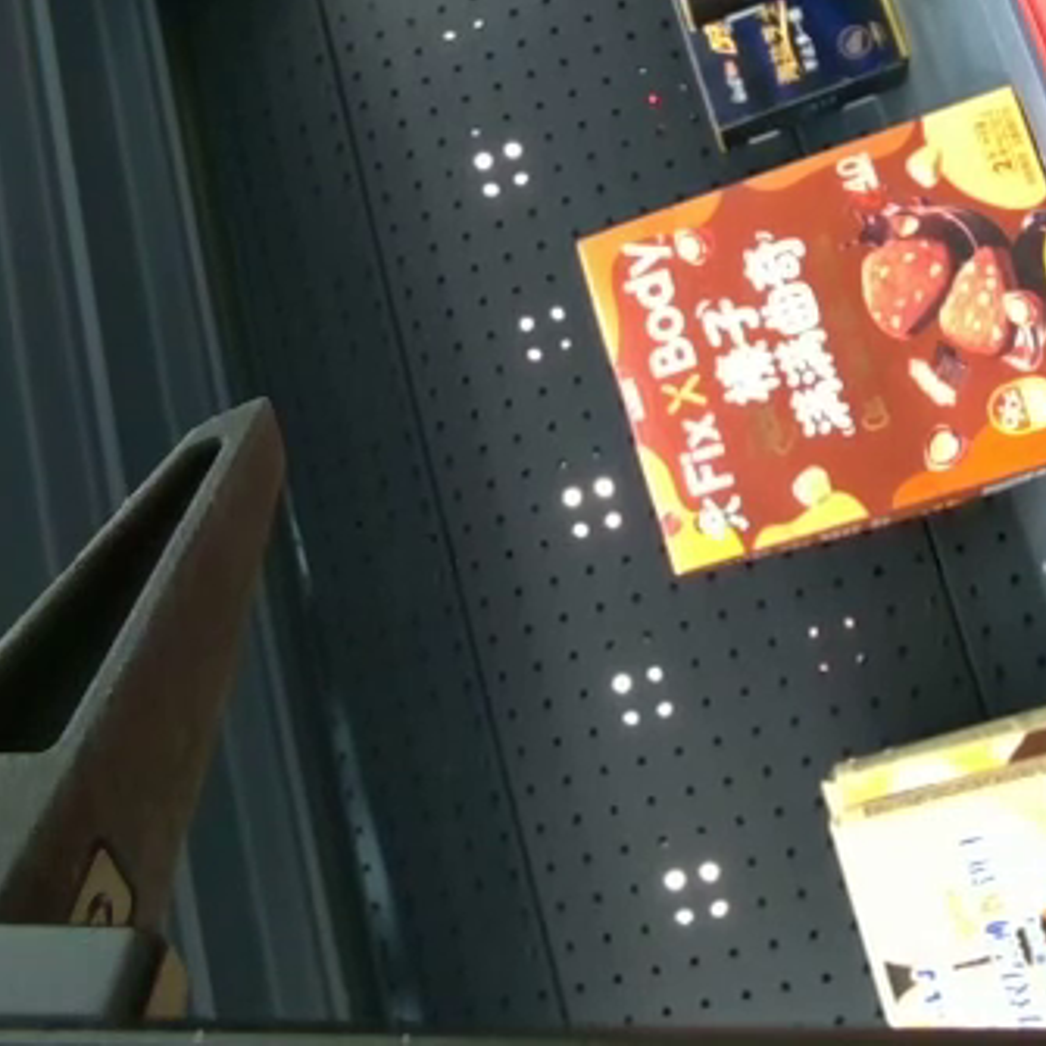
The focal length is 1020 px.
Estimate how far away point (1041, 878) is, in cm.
35.2
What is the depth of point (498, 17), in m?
0.656
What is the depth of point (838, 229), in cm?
37.6
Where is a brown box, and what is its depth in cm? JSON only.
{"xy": [866, 360], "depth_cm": 37.0}
